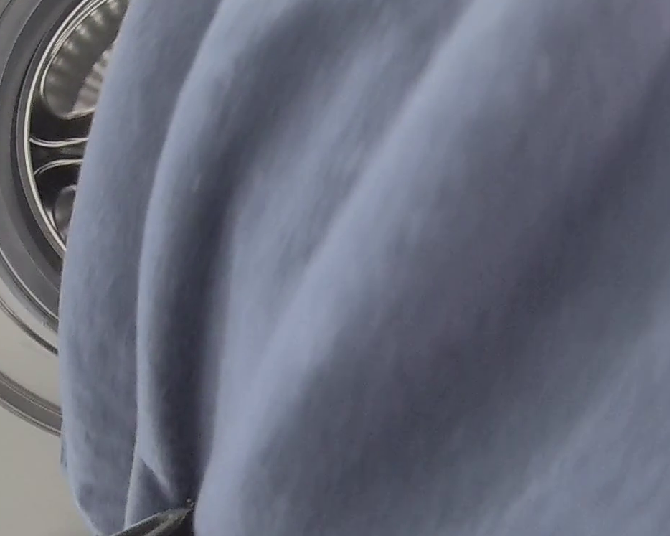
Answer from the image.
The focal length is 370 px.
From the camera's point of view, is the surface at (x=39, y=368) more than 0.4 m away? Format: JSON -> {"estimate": false}
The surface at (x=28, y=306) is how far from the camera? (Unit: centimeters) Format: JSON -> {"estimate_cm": 19.4}
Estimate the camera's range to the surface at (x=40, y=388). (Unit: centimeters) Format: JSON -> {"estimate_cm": 21.0}
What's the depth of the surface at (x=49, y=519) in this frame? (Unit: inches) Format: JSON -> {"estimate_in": 9.1}
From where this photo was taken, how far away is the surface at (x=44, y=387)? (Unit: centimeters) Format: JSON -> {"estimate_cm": 21.1}
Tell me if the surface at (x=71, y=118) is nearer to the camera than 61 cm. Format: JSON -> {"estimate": true}
